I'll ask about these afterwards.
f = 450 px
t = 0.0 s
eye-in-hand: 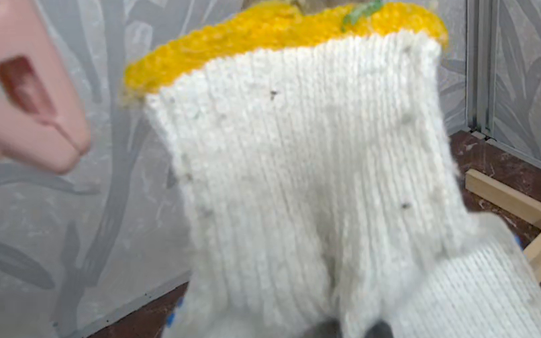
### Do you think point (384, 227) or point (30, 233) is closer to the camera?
Point (384, 227).

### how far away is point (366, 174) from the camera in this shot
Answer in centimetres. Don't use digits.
Ten centimetres.

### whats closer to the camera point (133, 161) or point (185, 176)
Point (185, 176).

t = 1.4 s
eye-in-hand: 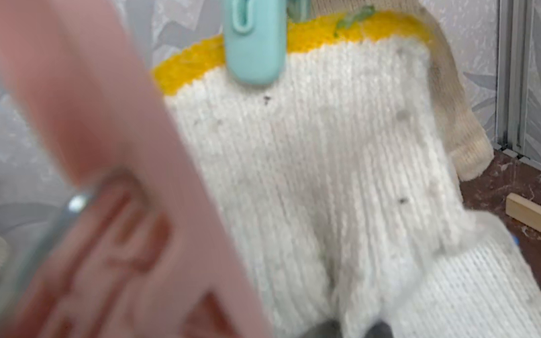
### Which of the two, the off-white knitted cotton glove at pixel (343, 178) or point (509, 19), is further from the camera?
Point (509, 19).

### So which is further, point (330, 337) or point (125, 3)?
Point (125, 3).

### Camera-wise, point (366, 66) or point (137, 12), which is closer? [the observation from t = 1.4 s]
Point (366, 66).

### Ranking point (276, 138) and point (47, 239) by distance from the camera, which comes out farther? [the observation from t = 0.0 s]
Point (47, 239).

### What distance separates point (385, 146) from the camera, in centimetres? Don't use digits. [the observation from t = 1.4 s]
Ten centimetres.

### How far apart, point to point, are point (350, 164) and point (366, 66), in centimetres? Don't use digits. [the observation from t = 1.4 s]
Two centimetres.

